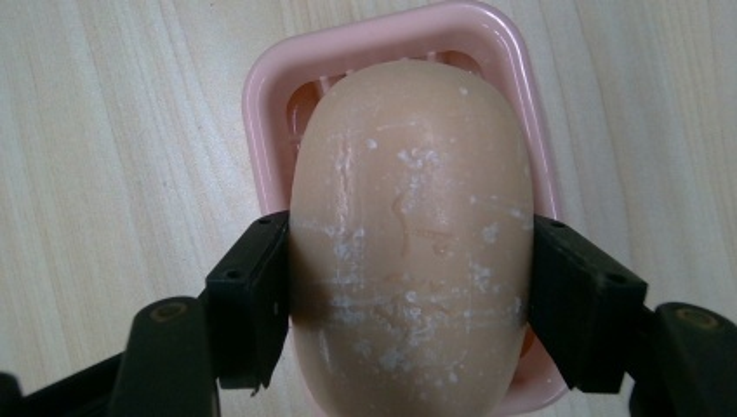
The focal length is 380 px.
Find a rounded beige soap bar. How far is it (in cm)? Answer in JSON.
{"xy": [411, 223], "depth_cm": 7.1}
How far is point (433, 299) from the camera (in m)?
0.071
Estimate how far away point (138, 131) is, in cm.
14.8
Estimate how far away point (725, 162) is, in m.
0.136
